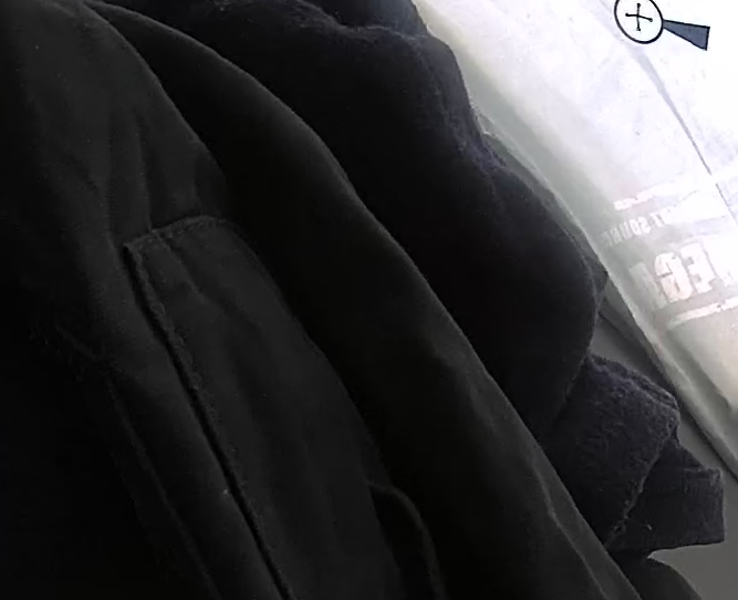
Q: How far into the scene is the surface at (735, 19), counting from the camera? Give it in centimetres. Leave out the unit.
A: 36.5
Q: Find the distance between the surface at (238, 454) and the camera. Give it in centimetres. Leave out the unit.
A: 14.5
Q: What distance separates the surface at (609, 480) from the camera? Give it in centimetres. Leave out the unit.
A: 22.2
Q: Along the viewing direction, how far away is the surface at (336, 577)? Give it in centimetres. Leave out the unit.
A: 15.1
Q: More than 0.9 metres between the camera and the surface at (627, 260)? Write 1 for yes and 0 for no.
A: 0
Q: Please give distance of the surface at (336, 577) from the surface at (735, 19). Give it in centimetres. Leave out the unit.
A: 34.7
